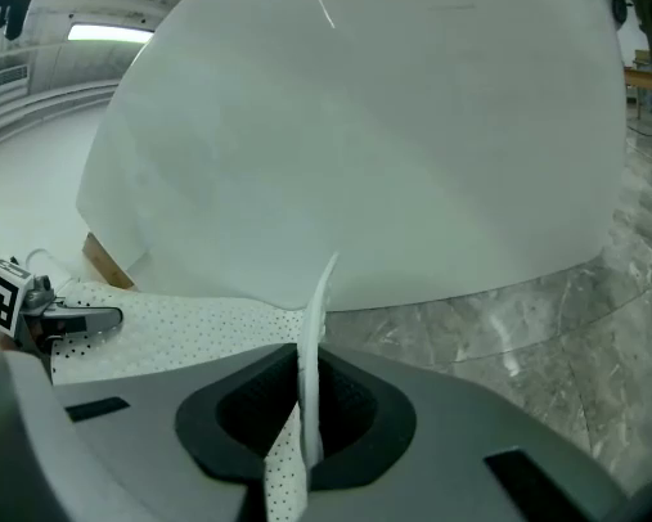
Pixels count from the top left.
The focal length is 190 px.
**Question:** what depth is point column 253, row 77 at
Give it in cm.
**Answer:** 16.2 centimeters.

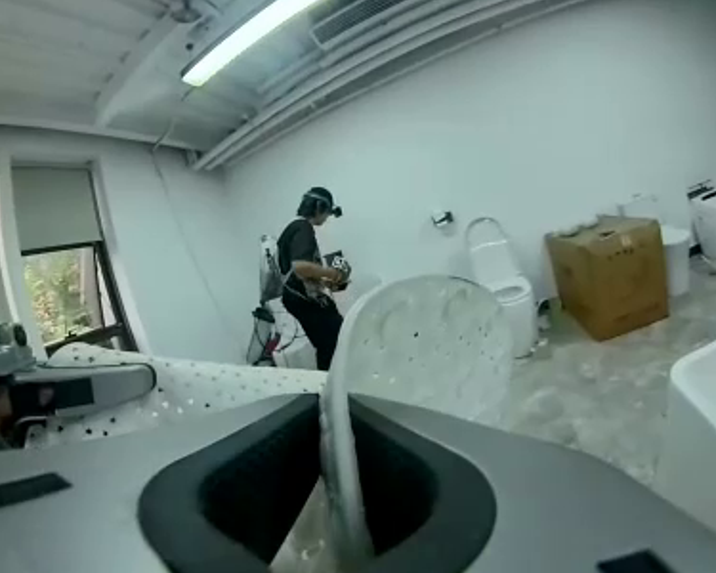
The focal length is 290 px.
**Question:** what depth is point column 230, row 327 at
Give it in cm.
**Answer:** 296.8 centimeters.

